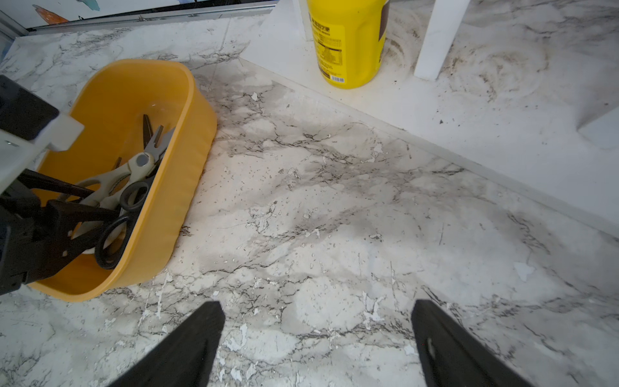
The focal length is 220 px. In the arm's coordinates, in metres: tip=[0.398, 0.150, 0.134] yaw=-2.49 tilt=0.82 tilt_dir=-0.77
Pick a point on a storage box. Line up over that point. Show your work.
Storage box: pixel (187, 160)
Going straight down, the gripper lands at: (332, 293)
Offset right in the image ≈ -0.153 m
Offset up in the image ≈ 0.126 m
Image right, in the arm's axes = (cos(yaw), sin(yaw)) = (cos(-2.49), sin(-2.49)) = (-0.795, -0.606)
Image up, in the arm's axes = (-sin(yaw), cos(yaw)) = (0.606, -0.795)
Move = offset right × image right + offset up × image up = -0.153 × (-0.795, -0.606) + 0.126 × (0.606, -0.795) = (0.198, -0.007) m
Goal = tip + move = (0.398, 0.150) + (0.198, -0.007) = (0.596, 0.143) m
Distance to move = √(0.198² + (-0.007)²) = 0.198 m
Lined up before the move (within 0.02 m)? 0.198 ≥ 0.02, so no
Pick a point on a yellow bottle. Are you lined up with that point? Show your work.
Yellow bottle: pixel (348, 44)
Going straight down, the gripper lands at: (332, 293)
Offset right in the image ≈ 0.027 m
Offset up in the image ≈ 0.198 m
Image right, in the arm's axes = (cos(yaw), sin(yaw)) = (cos(-2.49), sin(-2.49)) = (-0.795, -0.606)
Image up, in the arm's axes = (-sin(yaw), cos(yaw)) = (0.606, -0.795)
Move = offset right × image right + offset up × image up = 0.027 × (-0.795, -0.606) + 0.198 × (0.606, -0.795) = (0.099, -0.174) m
Goal = tip + move = (0.398, 0.150) + (0.099, -0.174) = (0.497, -0.024) m
Distance to move = √(0.099² + (-0.174)²) = 0.200 m
Lined up (within 0.02 m)? 0.200 ≥ 0.02, so no
